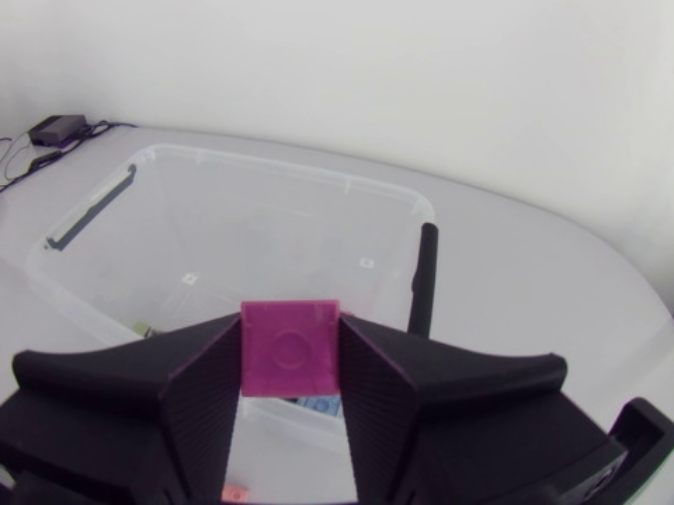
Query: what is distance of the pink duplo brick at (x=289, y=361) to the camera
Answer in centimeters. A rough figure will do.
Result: 10
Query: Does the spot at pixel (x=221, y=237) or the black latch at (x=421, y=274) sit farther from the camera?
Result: spot at pixel (x=221, y=237)
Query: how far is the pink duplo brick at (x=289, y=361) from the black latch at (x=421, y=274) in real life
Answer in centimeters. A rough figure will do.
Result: 11
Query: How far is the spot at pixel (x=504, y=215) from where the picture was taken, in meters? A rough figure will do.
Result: 0.54
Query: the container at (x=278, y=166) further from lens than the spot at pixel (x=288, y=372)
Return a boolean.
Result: True
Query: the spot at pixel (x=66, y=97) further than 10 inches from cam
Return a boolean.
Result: True
